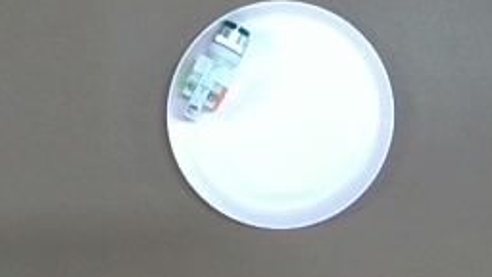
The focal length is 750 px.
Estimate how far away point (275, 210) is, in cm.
62.2
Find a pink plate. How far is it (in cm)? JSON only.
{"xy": [298, 135], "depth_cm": 62.0}
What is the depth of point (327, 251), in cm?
63.0
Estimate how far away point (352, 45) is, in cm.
60.7
